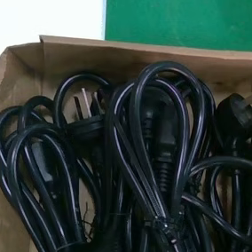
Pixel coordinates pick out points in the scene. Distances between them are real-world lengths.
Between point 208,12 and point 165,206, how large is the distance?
0.651 feet

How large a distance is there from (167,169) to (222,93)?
114 millimetres

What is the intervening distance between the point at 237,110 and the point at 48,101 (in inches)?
5.35

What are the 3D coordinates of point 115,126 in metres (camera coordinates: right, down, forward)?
(-0.006, 0.000, 0.206)

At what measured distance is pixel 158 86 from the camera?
21.5cm

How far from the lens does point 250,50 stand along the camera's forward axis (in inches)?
12.26

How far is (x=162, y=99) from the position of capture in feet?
0.718

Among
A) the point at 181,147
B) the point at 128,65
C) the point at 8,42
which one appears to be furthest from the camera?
the point at 8,42

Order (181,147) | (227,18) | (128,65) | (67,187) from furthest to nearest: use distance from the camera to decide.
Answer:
(227,18), (128,65), (67,187), (181,147)

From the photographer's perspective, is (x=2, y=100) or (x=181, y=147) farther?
(x=2, y=100)

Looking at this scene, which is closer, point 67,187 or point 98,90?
point 67,187

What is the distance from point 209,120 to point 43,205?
0.128 m

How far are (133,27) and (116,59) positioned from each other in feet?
0.219

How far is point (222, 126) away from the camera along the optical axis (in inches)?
10.11

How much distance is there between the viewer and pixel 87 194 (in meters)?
0.255

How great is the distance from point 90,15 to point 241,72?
0.134 m

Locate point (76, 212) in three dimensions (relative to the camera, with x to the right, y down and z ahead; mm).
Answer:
(-30, 54, 225)

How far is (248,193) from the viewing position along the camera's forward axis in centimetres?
24.0

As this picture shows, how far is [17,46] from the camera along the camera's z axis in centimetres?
22.6

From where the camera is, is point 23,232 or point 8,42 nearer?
point 23,232

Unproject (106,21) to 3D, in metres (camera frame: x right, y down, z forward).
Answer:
(-0.016, -0.088, 0.293)

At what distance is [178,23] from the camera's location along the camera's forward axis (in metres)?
0.305

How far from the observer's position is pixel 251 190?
238mm
